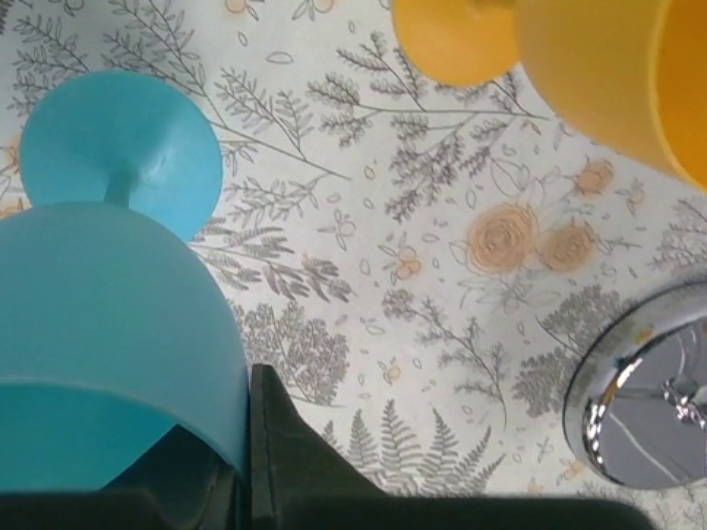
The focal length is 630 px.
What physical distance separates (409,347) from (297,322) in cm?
6.8

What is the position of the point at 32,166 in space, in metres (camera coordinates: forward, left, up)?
(0.217, 0.117, 0.036)

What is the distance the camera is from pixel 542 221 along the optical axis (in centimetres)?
34.9

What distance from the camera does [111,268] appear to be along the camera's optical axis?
11.2 centimetres

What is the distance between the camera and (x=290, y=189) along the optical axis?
30.1 centimetres

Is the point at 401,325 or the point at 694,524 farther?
the point at 694,524

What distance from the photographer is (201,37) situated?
26.2cm

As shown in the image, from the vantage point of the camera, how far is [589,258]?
368 mm

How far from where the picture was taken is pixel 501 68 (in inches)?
12.05

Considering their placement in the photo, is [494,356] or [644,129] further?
[494,356]

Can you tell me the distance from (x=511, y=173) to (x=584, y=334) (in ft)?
0.389

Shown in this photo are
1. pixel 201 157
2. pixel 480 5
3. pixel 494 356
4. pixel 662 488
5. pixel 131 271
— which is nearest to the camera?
pixel 131 271

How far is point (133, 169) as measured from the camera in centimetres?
22.2

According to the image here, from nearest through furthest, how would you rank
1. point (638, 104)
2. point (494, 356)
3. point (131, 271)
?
point (131, 271)
point (638, 104)
point (494, 356)

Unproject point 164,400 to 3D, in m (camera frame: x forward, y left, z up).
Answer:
(0.088, 0.028, -0.020)

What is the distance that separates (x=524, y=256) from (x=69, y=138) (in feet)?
0.791

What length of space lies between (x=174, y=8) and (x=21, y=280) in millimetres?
189

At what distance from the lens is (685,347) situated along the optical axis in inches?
15.25

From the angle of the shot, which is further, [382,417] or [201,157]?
[382,417]

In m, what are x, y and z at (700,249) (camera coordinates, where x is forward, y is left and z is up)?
(0.387, -0.193, 0.008)

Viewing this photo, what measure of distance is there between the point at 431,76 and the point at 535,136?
0.211ft

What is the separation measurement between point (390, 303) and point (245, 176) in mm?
106

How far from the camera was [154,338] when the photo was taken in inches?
3.91
